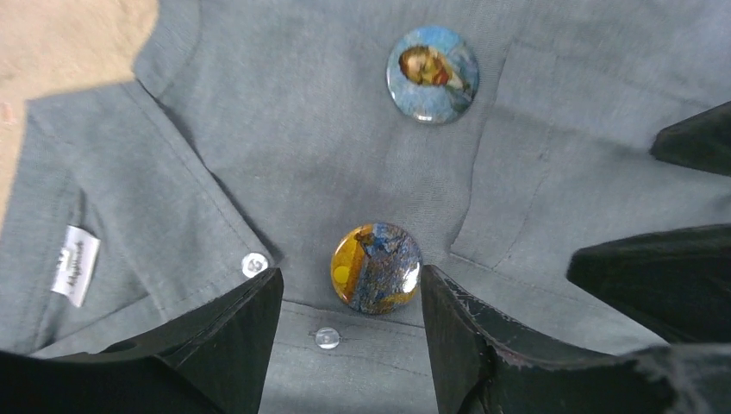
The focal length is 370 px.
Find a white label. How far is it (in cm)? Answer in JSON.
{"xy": [77, 258], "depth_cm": 17.4}
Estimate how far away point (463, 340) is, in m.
0.08
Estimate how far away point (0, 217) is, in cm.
17.1
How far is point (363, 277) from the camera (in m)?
0.17
